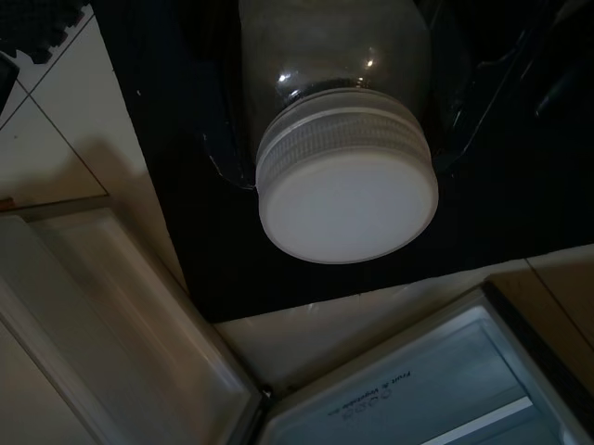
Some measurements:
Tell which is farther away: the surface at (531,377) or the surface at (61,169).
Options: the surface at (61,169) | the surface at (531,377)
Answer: the surface at (61,169)
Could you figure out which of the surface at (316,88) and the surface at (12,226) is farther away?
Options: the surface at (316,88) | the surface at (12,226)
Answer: the surface at (12,226)
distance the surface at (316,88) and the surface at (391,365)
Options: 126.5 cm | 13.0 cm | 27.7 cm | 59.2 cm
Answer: 59.2 cm
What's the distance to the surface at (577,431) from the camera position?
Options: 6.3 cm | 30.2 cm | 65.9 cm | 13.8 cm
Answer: 30.2 cm
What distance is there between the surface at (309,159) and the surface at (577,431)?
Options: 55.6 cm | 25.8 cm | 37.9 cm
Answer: 37.9 cm
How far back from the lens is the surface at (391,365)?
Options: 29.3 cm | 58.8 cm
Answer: 58.8 cm
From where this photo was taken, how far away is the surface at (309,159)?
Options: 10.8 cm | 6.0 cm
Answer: 6.0 cm
